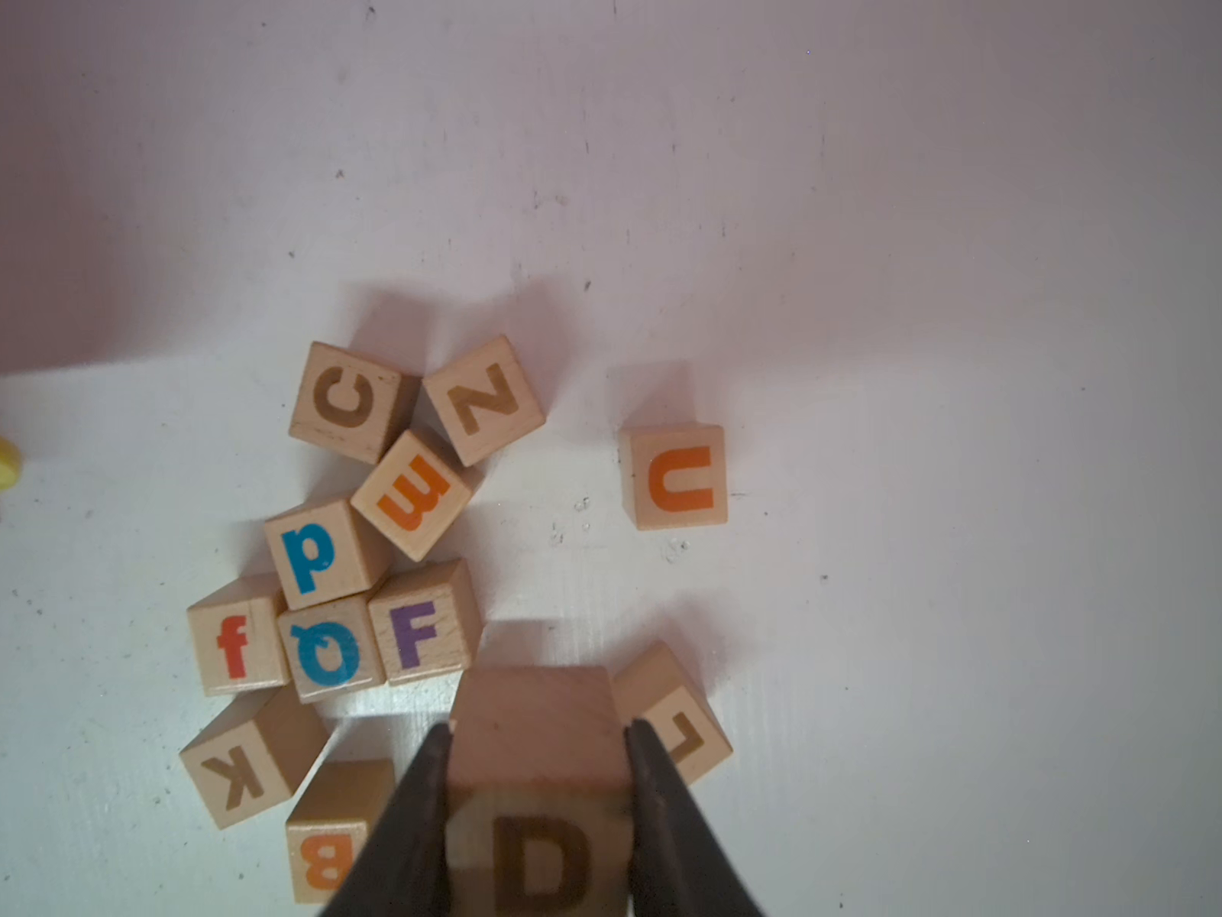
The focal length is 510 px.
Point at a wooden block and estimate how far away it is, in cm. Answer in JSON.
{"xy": [359, 396], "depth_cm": 16.3}
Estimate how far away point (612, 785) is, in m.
0.079
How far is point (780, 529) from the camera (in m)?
0.196
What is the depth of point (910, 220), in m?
0.185
